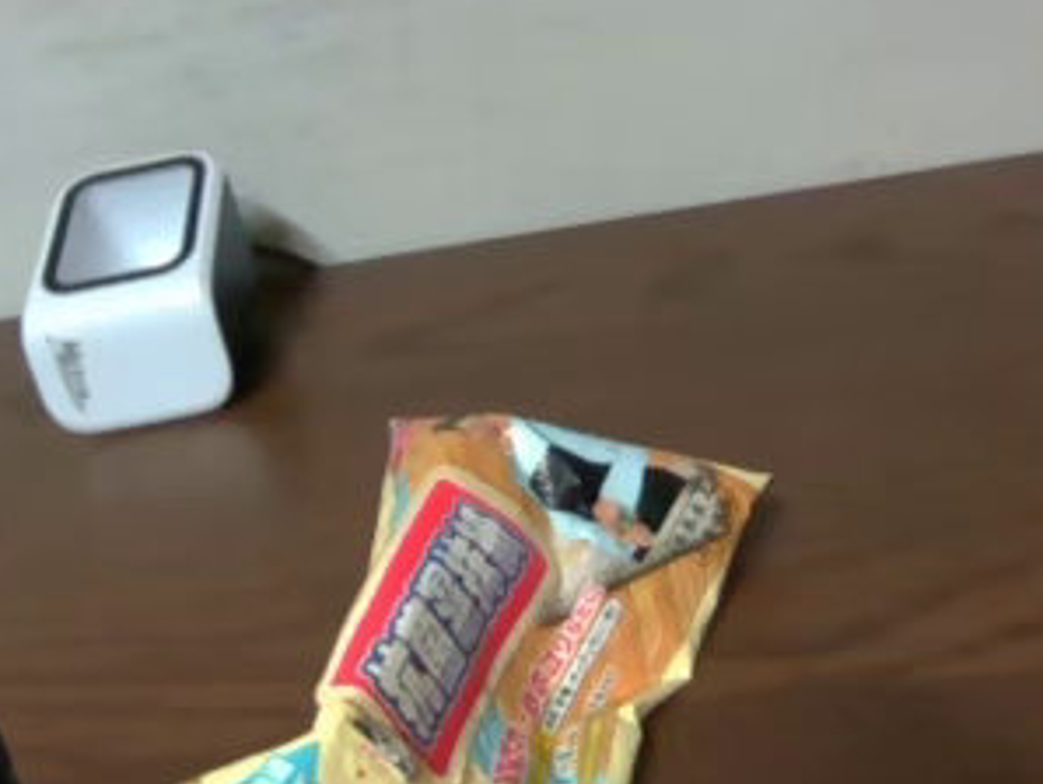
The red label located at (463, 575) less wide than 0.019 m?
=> Nope
